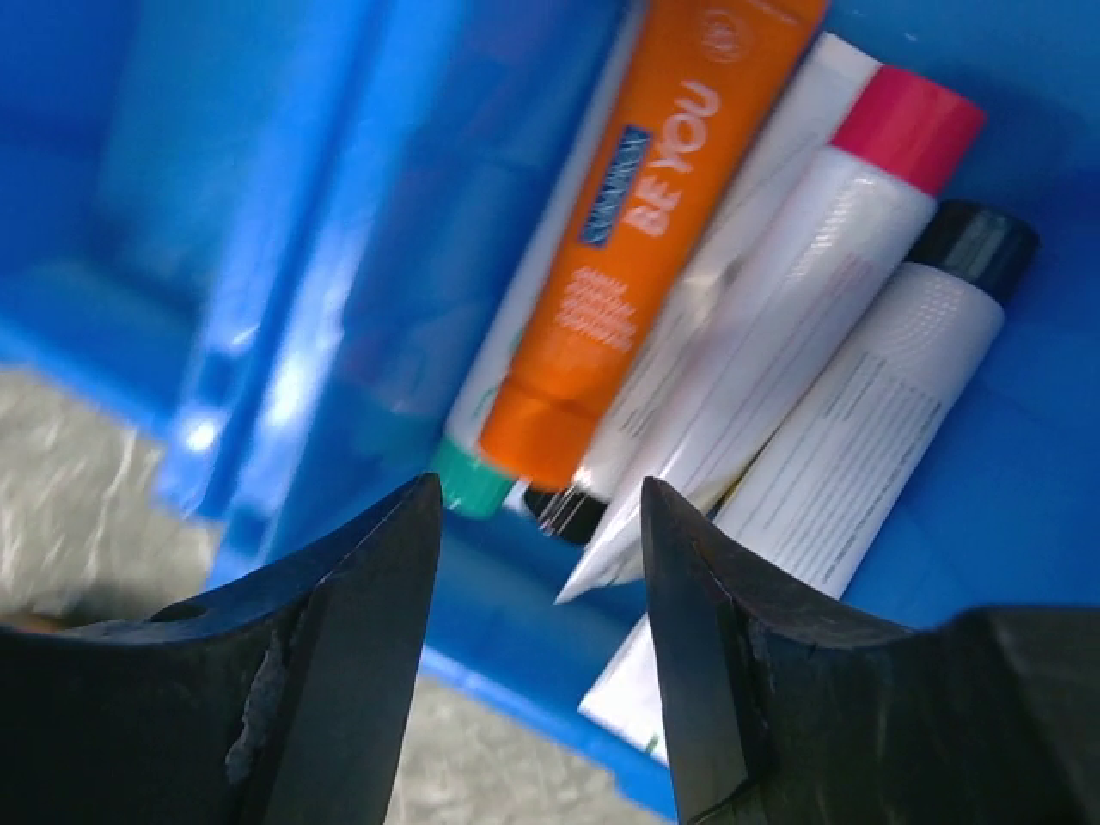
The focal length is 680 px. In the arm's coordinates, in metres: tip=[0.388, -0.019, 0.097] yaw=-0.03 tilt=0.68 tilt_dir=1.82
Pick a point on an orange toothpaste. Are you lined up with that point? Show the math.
Orange toothpaste: pixel (712, 64)
Where the gripper would land, going straight down: (566, 456)
Offset right in the image ≈ 0.032 m
Offset up in the image ≈ 0.097 m
Image right, in the arm's axes = (cos(yaw), sin(yaw)) = (cos(-0.03), sin(-0.03)) = (1.000, -0.030)
Image up, in the arm's axes = (-sin(yaw), cos(yaw)) = (0.030, 1.000)
Move = offset right * image right + offset up * image up = 0.032 * (1.000, -0.030) + 0.097 * (0.030, 1.000) = (0.035, 0.096) m
Target = tip + move = (0.388, -0.019) + (0.035, 0.096) = (0.423, 0.077) m
Length of the move = sqrt(0.035^2 + 0.096^2) = 0.102 m
Lined up (within 0.02 m)? 0.102 >= 0.02, so no
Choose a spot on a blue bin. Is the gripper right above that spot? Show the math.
Blue bin: pixel (272, 201)
Where the gripper would land, going straight down: (566, 456)
Offset right in the image ≈ -0.038 m
Offset up in the image ≈ 0.061 m
Image right, in the arm's axes = (cos(yaw), sin(yaw)) = (cos(-0.03), sin(-0.03)) = (1.000, -0.030)
Image up, in the arm's axes = (-sin(yaw), cos(yaw)) = (0.030, 1.000)
Move = offset right * image right + offset up * image up = -0.038 * (1.000, -0.030) + 0.061 * (0.030, 1.000) = (-0.036, 0.062) m
Target = tip + move = (0.388, -0.019) + (-0.036, 0.062) = (0.352, 0.043) m
Length of the move = sqrt((-0.036)^2 + 0.062^2) = 0.072 m
Lined up (within 0.02 m)? 0.072 >= 0.02, so no
